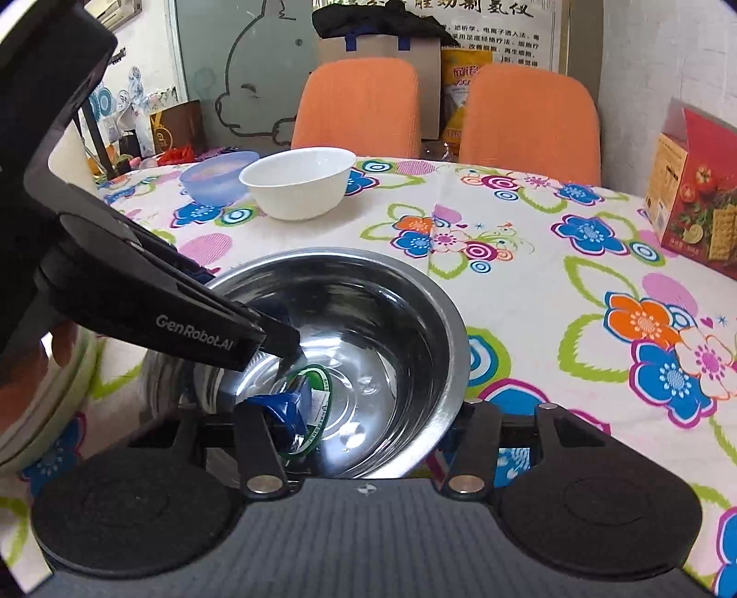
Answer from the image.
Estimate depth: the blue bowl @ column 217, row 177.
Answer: about 31.9 centimetres
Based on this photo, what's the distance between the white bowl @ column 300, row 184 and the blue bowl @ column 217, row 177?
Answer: about 12.0 centimetres
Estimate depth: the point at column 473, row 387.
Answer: about 16.7 centimetres
